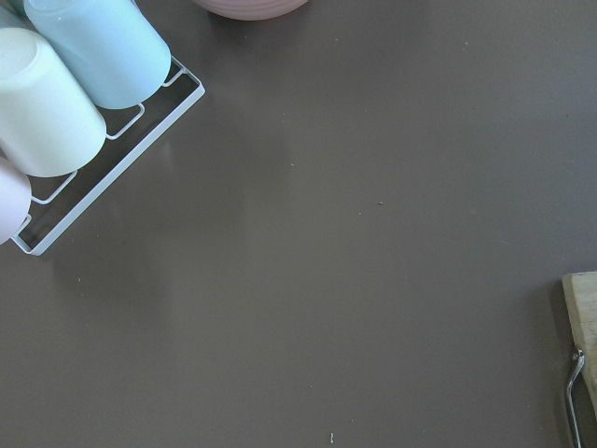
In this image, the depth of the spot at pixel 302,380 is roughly 37.4 centimeters.
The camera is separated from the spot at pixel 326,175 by 41.0 centimeters.
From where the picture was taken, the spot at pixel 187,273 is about 39.8 centimeters away.
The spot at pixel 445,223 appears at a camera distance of 39.5 centimeters.
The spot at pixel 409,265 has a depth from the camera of 39.0 centimeters.
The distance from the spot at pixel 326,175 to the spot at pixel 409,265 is 11.4 centimeters.
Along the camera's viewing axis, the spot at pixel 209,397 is 37.5 centimeters out.
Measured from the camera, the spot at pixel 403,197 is 40.2 centimeters away.
